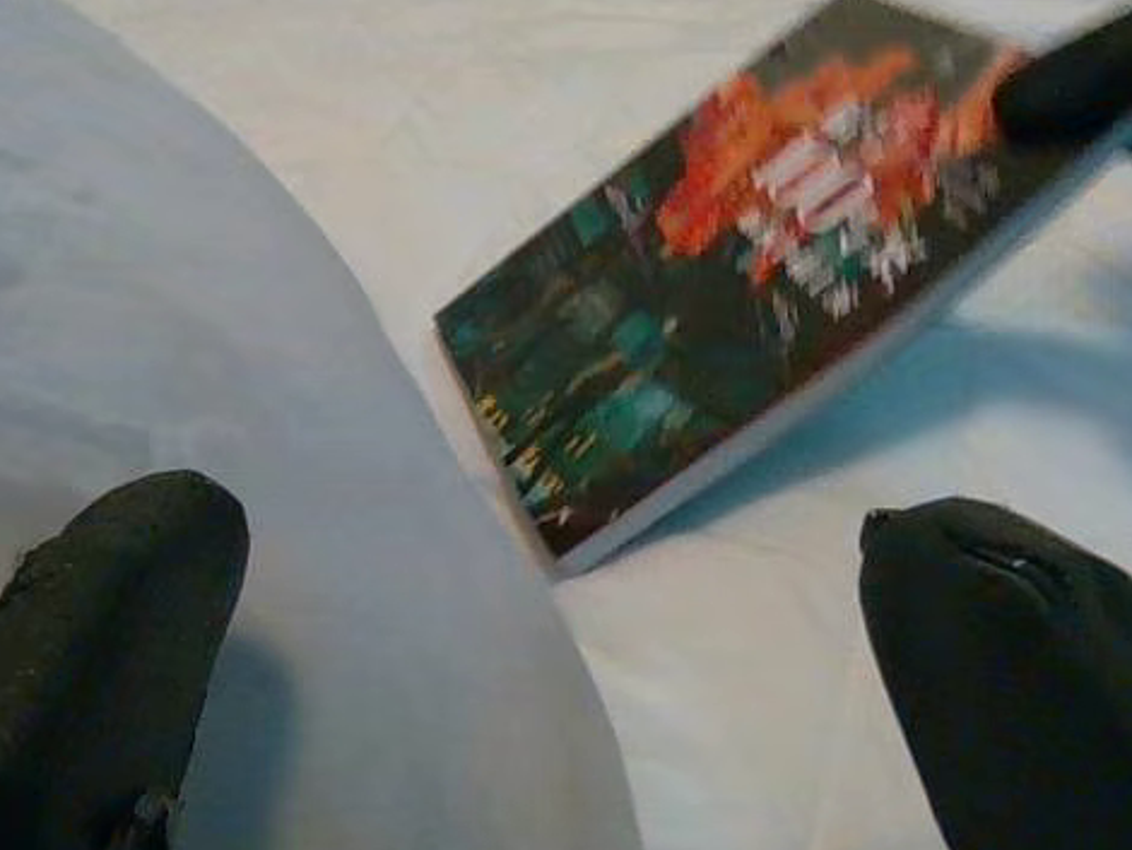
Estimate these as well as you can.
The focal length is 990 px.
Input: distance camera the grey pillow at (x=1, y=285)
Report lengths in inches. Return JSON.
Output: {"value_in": 6.1}
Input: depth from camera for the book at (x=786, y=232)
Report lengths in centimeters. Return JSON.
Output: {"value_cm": 31.6}
